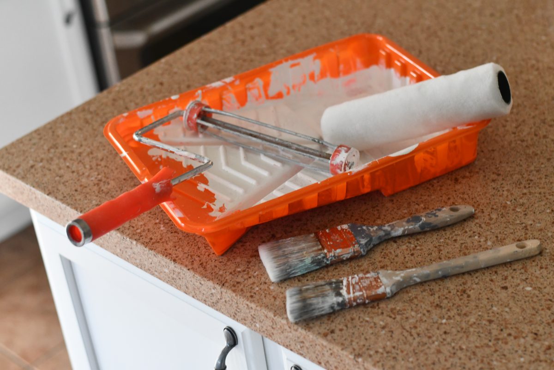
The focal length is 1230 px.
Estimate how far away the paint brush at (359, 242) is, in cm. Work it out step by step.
Edges: (263, 265), (474, 212)
Physical size parallel to the image plane ≈ 24.1 cm
Size in pixels = √((474 − 263)² + (265 − 212)²) = 218 px
Depth = focal length × physical size / size in pixels = 1230 × 24.1 / 218 = 136.0 cm
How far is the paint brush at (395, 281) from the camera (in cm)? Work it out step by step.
Edges: (285, 307), (542, 249)
Physical size parallel to the image plane ≈ 27.9 cm
Size in pixels = √((542 − 285)² + (307 − 249)²) = 263 px
Depth = focal length × physical size / size in pixels = 1230 × 27.9 / 263 = 130.5 cm
